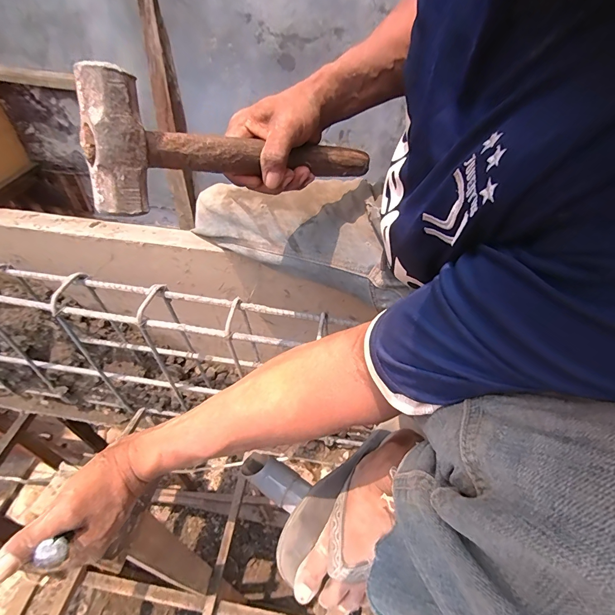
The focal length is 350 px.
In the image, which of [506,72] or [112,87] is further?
[112,87]

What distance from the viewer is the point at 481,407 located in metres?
0.17

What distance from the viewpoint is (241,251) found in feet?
1.85

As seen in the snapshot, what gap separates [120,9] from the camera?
111.2cm

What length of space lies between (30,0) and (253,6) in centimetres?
72.2

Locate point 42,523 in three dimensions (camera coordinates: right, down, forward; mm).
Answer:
(-203, 166, 268)

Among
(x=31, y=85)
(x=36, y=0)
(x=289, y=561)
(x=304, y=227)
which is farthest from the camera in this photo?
(x=31, y=85)

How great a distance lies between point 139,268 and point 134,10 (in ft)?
3.40

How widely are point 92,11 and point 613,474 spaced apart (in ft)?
5.23

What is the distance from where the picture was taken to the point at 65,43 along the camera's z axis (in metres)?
1.18

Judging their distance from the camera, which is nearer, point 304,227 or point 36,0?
point 304,227

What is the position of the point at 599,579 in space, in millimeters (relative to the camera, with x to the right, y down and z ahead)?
(74, 69, 89)

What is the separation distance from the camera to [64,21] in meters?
1.12

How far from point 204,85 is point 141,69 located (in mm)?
269

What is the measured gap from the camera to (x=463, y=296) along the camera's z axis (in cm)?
17.2

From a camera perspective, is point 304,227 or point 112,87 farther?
point 304,227

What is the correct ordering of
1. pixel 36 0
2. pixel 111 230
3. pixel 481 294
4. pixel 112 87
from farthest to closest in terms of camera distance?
pixel 36 0, pixel 111 230, pixel 112 87, pixel 481 294

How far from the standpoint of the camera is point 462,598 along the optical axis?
5.54 inches

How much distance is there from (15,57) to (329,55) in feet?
3.52

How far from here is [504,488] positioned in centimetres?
12.5

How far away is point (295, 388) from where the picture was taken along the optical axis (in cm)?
29.5

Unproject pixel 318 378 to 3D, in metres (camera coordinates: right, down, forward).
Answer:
(0.009, 0.060, 0.293)

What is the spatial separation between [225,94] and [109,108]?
113.0 cm
